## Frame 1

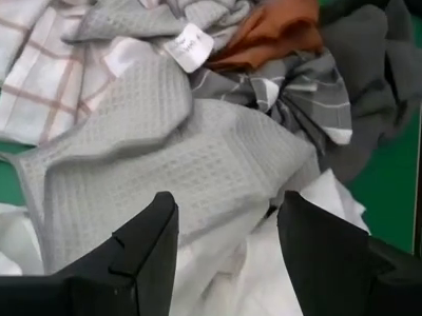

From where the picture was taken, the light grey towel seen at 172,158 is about 26.6 cm away.
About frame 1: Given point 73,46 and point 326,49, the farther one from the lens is point 326,49.
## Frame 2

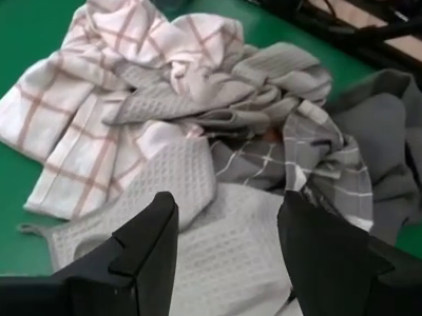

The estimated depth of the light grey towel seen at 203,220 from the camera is 29.3 cm.
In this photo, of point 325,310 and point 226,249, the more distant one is point 226,249.
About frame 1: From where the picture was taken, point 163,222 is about 8.1 cm away.
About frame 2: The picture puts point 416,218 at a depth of 43.4 cm.
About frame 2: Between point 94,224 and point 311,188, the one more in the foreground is point 94,224.
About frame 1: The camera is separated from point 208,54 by 31.6 cm.
